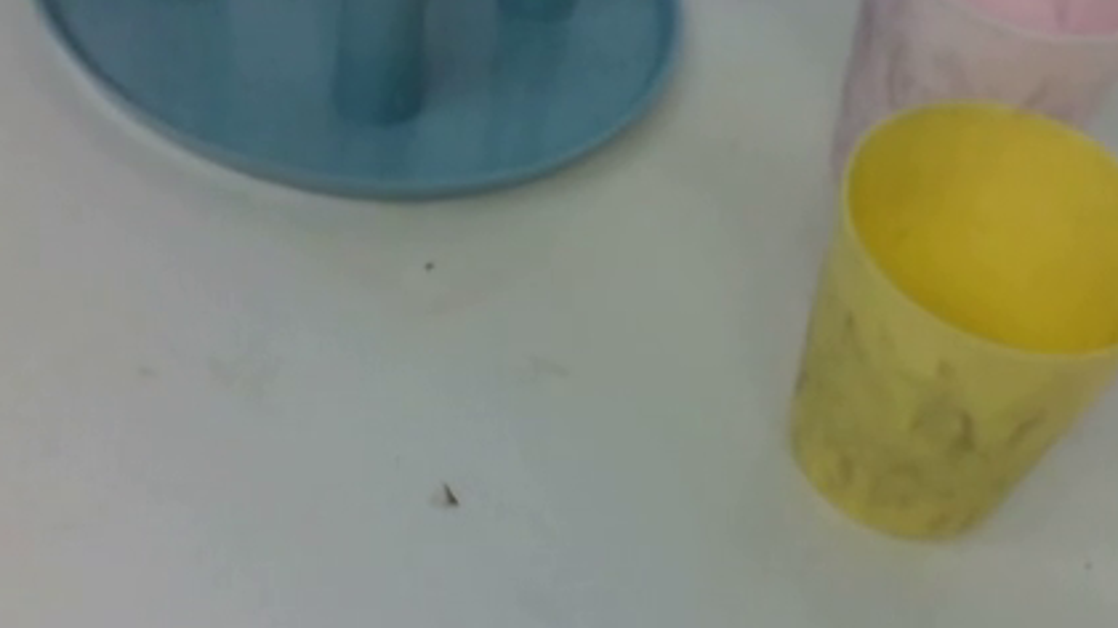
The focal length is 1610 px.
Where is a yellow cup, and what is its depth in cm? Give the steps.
Location: (1002, 264)
Endpoints: (805, 467), (1091, 141)
Apparent span = √((1091 - 805)² + (467 - 141)²) = 434 px
Actual span ≈ 10.1 cm
Distance from the camera = focal length × actual span / apparent span = 1610 × 10.1 / 434 = 37.5 cm
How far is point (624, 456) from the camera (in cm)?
40.1
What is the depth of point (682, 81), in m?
0.49
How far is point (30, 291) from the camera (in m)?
0.39
